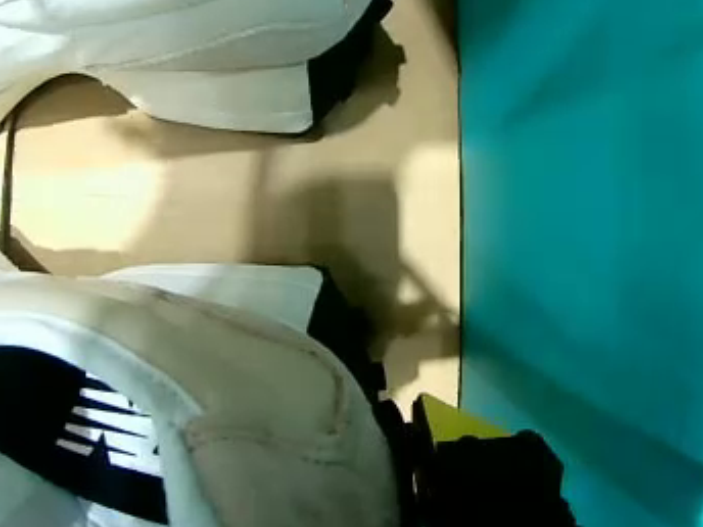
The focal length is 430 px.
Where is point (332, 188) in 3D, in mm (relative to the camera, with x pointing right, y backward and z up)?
(-8, -173, 30)

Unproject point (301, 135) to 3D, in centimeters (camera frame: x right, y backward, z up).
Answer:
(-2.1, -17.0, 5.1)

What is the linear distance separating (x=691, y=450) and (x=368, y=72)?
0.571 feet

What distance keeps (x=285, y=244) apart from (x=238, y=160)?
39mm

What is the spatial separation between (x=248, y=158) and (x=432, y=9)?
10.8 cm

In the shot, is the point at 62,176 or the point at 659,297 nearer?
the point at 659,297

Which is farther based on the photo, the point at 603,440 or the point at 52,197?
the point at 52,197

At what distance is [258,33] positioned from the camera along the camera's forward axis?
0.10 meters

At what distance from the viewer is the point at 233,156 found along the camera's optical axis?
0.17m

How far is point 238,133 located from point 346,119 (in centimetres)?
4.5

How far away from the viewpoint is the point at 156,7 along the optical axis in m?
0.08

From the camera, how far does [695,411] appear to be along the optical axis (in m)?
0.06

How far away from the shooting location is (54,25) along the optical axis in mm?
78

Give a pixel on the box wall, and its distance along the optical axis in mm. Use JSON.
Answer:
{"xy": [597, 160], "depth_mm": 88}

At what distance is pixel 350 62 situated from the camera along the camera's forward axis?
0.15 metres

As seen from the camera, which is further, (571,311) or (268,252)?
(268,252)

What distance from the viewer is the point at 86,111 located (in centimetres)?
15.8

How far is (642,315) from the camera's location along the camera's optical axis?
74mm
